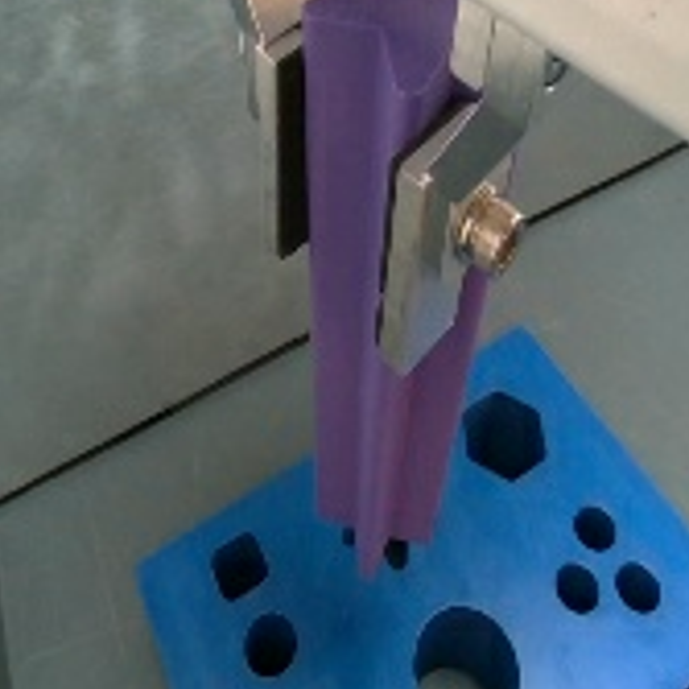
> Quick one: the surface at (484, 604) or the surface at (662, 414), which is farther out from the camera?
The surface at (662, 414).
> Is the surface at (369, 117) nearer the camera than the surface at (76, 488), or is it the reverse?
That would be the surface at (369, 117).
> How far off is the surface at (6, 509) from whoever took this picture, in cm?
I'd estimate 37 cm.
